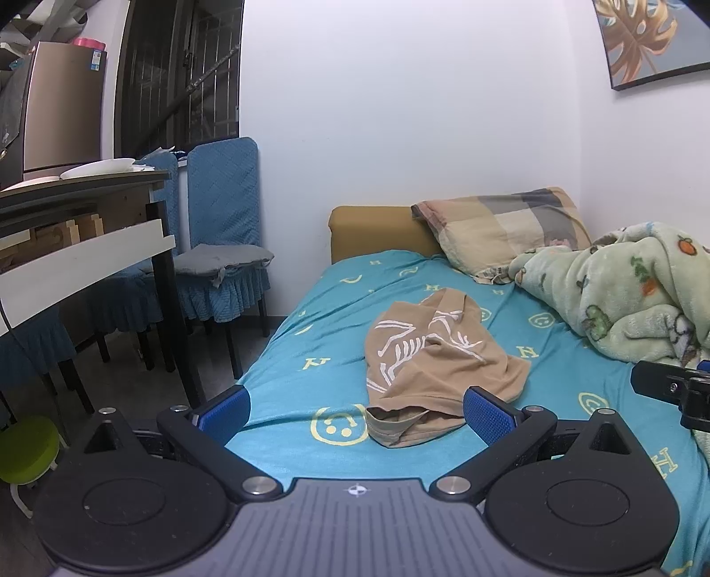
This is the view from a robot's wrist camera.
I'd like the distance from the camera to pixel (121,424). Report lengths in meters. 0.072 meters
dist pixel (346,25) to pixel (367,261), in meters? 1.058 meters
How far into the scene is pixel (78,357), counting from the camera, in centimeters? 124.4 centimeters
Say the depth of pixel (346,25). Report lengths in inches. 40.2 inches
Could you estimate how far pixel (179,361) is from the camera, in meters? 0.868 meters
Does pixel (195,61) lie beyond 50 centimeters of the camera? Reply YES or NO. YES
